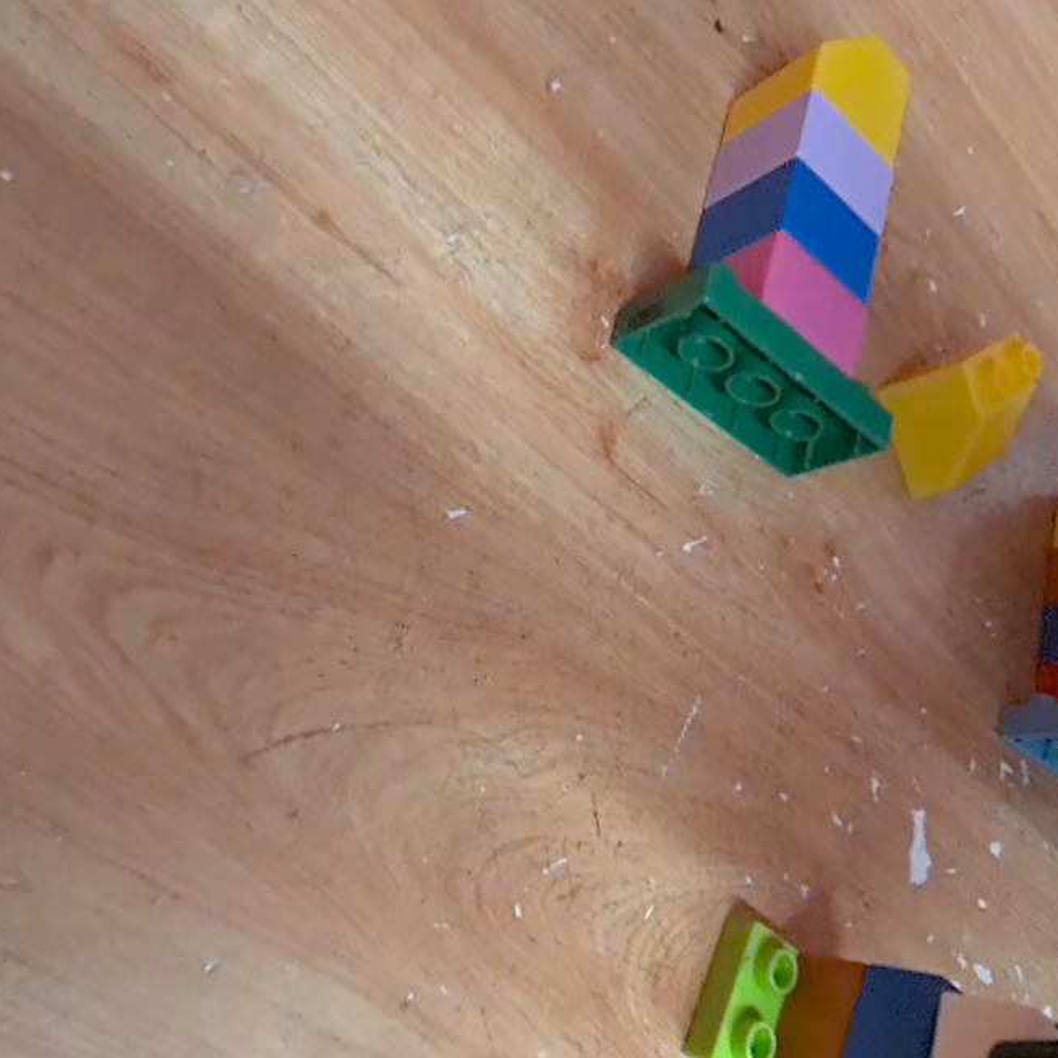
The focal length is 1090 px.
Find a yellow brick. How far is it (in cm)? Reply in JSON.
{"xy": [856, 75], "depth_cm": 26.6}
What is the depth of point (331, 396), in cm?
20.9
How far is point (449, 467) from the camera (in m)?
0.223
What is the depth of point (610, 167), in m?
0.257
